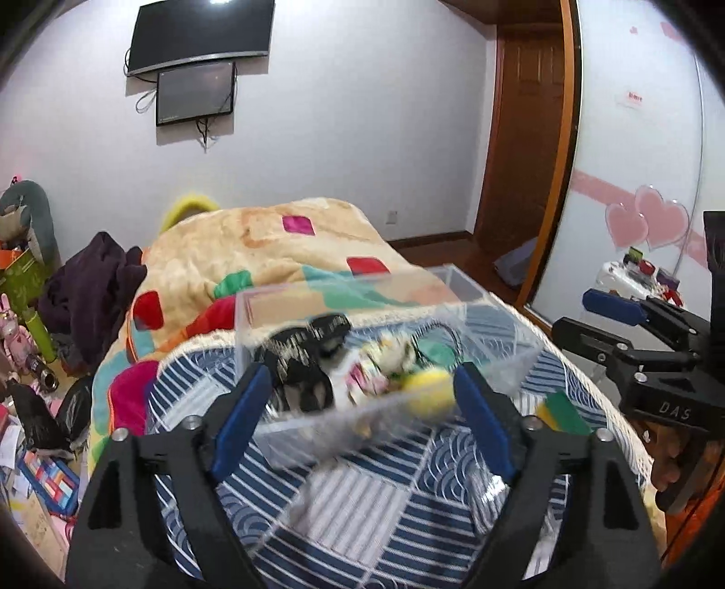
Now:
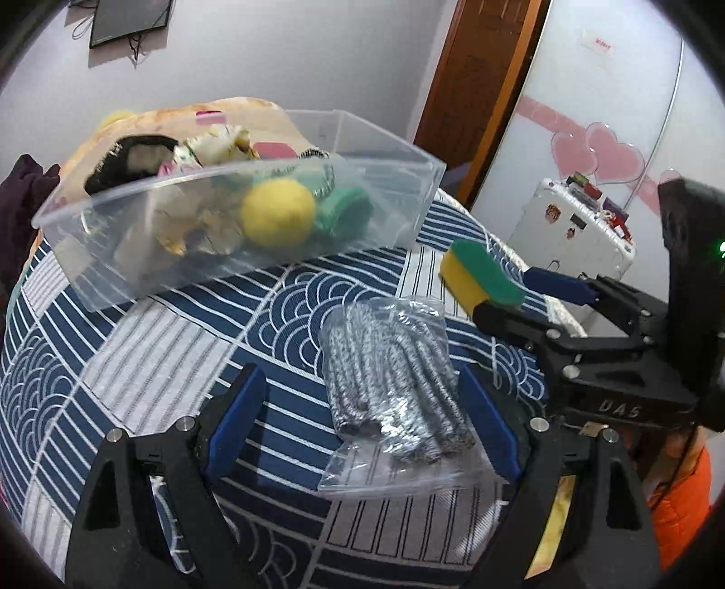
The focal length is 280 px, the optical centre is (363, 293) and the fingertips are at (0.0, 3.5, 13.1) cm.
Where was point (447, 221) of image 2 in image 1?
[543, 370]
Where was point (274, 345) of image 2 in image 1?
[435, 488]
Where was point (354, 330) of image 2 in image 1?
[486, 475]
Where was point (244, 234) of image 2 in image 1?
[412, 417]
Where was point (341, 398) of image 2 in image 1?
[481, 518]
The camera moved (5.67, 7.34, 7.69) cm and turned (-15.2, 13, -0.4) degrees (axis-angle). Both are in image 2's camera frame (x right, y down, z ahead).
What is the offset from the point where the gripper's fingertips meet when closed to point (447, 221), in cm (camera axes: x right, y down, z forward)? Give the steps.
Same point in image 1: (543, 370)
Lens distortion: too large to triangulate
Depth: about 25.9 cm
Right of the camera: about 8.2 cm
Down from the camera: about -7.0 cm
Offset = (right, down, depth) - fingertips = (8.2, -7.0, 25.9) - (0.0, 3.5, 13.1) = (8.2, -10.5, 12.8) cm
Between the fingers? no
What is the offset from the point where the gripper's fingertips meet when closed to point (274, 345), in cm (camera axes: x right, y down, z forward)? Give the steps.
Same point in image 1: (435, 488)
Lens distortion: too large to triangulate
Depth: about 13.7 cm
Right of the camera: about -4.6 cm
Down from the camera: about 2.7 cm
Offset = (right, down, depth) - fingertips = (-4.6, 2.7, 13.7) - (0.0, 3.5, 13.1) = (-4.6, -0.8, 0.6) cm
Between the fingers? maybe
